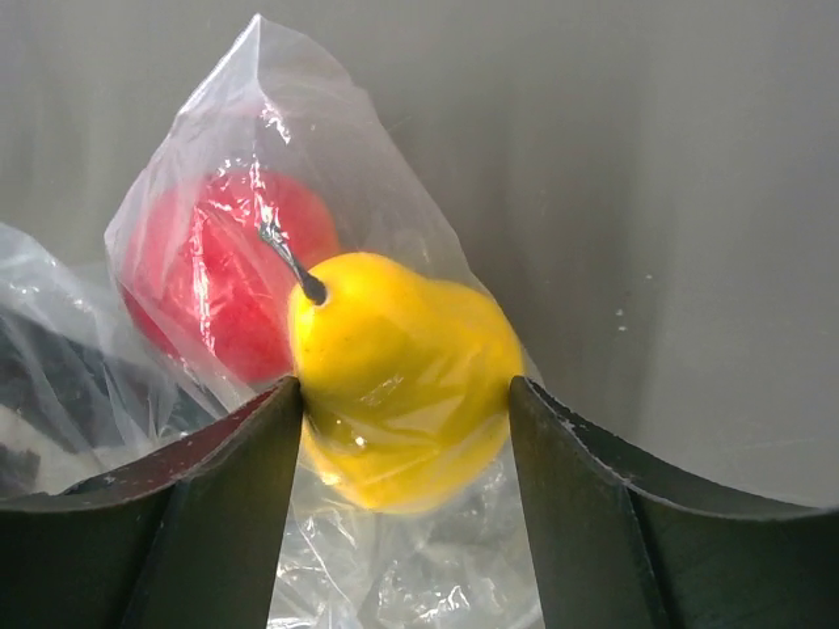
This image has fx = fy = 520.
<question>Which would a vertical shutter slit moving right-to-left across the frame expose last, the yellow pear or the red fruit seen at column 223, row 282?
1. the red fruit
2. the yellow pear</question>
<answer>1</answer>
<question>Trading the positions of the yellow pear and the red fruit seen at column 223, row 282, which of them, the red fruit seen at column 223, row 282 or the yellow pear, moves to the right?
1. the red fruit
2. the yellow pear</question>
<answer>1</answer>
